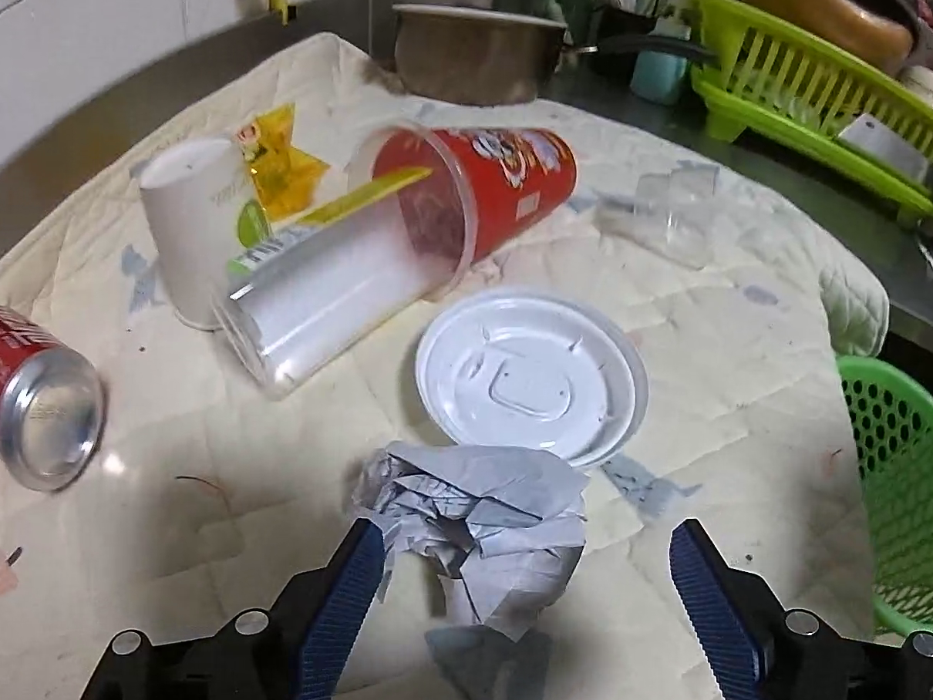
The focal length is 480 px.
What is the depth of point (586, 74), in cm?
55.5
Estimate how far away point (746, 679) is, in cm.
6.7
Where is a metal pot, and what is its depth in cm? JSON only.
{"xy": [477, 55], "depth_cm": 35.3}
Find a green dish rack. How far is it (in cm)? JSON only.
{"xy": [824, 86], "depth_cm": 36.4}
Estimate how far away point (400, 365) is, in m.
0.206
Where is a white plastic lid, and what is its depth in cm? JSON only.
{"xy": [531, 387], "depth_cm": 20.9}
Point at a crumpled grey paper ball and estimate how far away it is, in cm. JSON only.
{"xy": [481, 522], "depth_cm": 13.5}
